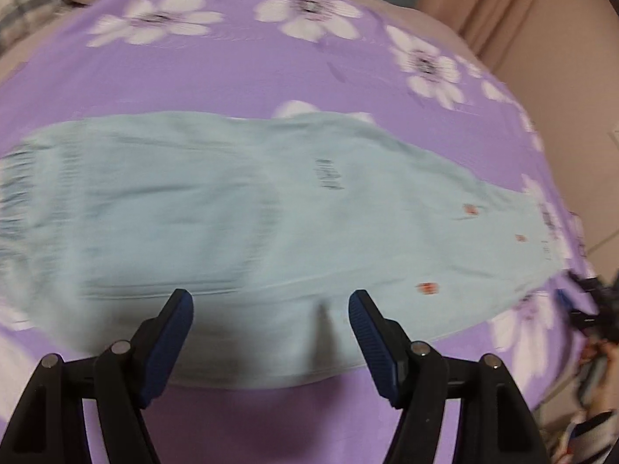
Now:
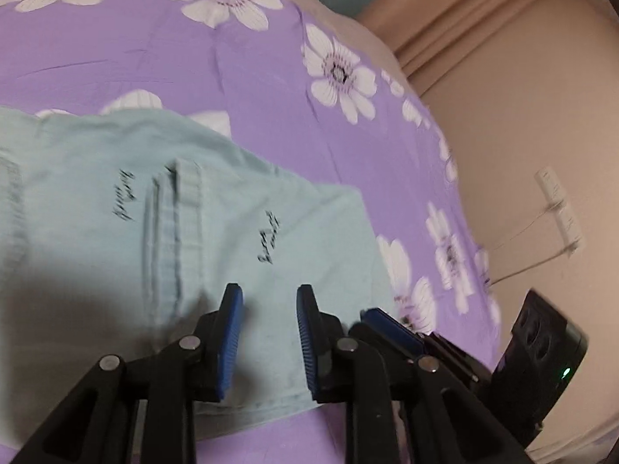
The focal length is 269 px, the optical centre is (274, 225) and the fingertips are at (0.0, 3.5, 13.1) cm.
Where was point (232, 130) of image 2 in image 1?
[377, 125]
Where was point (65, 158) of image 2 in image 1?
[273, 150]
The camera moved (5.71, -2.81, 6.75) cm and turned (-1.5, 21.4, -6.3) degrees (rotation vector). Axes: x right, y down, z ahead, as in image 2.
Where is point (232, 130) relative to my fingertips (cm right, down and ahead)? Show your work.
In image 1: (377, 125)
Lens distortion: too large to triangulate
Depth by eye ≈ 24.3 cm
Right of the camera ≈ -4.0 cm
Down from the camera ≈ -9.0 cm
Offset = (right, down, depth) - fingertips = (-4.0, -9.0, 24.3) - (0.0, 3.5, 13.1) = (-4.0, -12.5, 11.2) cm
Would the fingertips close on that exact spot? no
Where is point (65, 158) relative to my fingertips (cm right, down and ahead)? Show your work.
In image 1: (273, 150)
Lens distortion: too large to triangulate
Depth by eye ≈ 12.4 cm
Right of the camera ≈ -12.8 cm
Down from the camera ≈ -4.1 cm
Offset = (right, down, depth) - fingertips = (-12.8, -4.1, 12.4) - (0.0, 3.5, 13.1) = (-12.8, -7.6, -0.7) cm
Would the fingertips close on that exact spot? no
